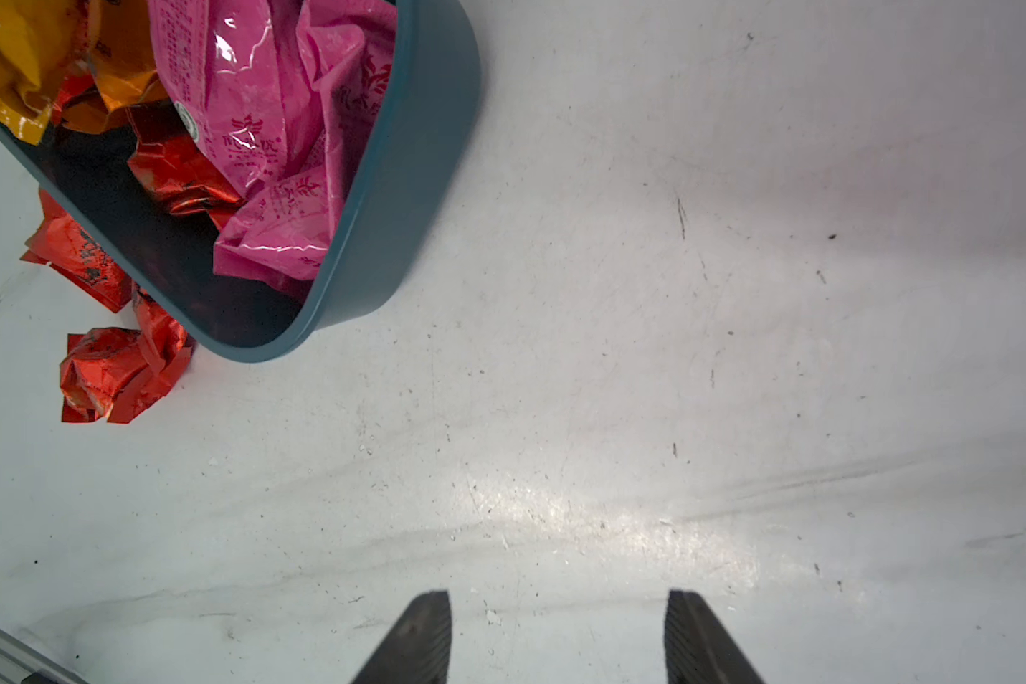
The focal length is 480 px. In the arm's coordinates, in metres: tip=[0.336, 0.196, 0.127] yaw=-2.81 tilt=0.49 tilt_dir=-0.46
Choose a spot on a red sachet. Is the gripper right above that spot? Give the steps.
Red sachet: at (62, 247)
Where the gripper would land: (658, 445)
Error right in the image ~ -0.314 m
Error up in the image ~ 0.077 m
Image right, in the arm's axes = (cos(yaw), sin(yaw)) = (cos(-2.81), sin(-2.81)) = (-0.946, -0.326)
Image up, in the arm's axes = (-sin(yaw), cos(yaw)) = (0.326, -0.946)
Move = error right * image right + error up * image up = -0.314 * (-0.946, -0.326) + 0.077 * (0.326, -0.946) = (0.322, 0.030) m
Target = tip + move = (0.336, 0.196) + (0.322, 0.030) = (0.658, 0.226) m
Distance to move = sqrt(0.322**2 + 0.030**2) = 0.323 m
Lined up (within 0.02 m)? 0.323 >= 0.02, so no
